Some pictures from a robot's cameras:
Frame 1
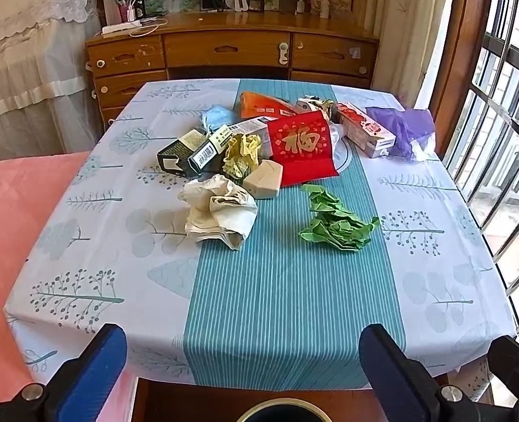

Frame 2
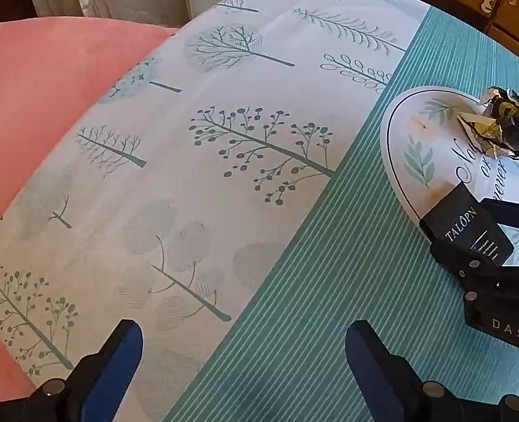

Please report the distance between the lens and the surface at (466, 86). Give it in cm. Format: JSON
{"value_cm": 27.3}

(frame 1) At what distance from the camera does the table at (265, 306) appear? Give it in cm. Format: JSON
{"value_cm": 30.6}

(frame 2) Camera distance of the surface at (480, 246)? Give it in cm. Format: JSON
{"value_cm": 19.0}

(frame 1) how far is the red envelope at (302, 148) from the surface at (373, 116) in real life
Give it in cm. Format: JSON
{"value_cm": 20.3}

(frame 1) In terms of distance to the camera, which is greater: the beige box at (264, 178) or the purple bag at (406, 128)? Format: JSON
{"value": "purple bag"}

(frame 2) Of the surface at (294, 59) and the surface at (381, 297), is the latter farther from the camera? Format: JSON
{"value": false}

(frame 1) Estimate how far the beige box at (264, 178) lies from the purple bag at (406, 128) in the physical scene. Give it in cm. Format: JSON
{"value_cm": 28.3}

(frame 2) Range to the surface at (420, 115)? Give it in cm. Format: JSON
{"value_cm": 25.1}

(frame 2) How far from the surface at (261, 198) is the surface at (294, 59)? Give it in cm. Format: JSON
{"value_cm": 16.0}

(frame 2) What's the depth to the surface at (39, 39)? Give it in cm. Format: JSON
{"value_cm": 62.0}

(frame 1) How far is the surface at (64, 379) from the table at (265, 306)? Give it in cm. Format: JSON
{"value_cm": 25.1}

